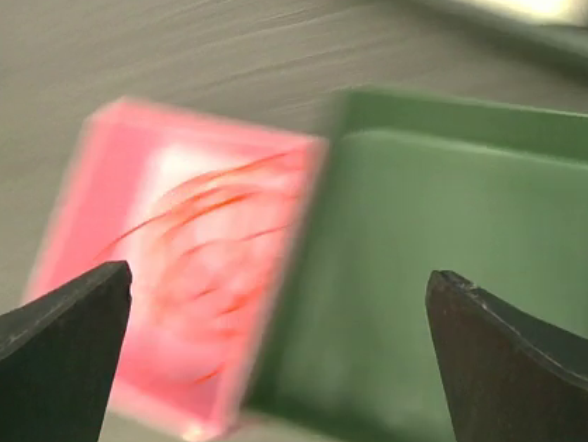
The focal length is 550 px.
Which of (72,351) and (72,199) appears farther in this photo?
(72,199)

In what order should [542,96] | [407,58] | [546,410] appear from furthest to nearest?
[407,58]
[542,96]
[546,410]

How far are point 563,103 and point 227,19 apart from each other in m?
0.257

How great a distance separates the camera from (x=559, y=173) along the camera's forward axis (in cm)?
33.0

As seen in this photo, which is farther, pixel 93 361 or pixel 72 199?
pixel 72 199

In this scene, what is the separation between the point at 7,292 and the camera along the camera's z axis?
43.4cm

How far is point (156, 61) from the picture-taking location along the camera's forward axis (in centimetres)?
44.8

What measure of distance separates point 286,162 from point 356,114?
54 mm

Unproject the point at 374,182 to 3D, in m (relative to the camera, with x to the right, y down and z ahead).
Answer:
(0.053, -0.025, 0.363)

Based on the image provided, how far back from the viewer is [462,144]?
351 mm

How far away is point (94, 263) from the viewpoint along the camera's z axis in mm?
380

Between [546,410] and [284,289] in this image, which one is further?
[284,289]

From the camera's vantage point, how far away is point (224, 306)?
370 millimetres

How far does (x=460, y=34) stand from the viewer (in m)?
0.373

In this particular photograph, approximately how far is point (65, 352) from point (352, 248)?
10.39 inches

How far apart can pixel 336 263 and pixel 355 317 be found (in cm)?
3.6

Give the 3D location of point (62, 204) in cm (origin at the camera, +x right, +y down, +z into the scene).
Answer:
(-18.6, -1.3, 43.9)

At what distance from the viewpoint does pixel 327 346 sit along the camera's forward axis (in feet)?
1.135

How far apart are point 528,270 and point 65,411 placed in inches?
11.10

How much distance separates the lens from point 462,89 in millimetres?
364

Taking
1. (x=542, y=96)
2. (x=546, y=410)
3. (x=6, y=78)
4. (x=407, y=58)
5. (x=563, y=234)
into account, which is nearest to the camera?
(x=546, y=410)

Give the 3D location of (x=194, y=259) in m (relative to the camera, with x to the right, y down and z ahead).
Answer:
(-0.070, 0.027, 0.386)

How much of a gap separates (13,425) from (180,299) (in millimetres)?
297
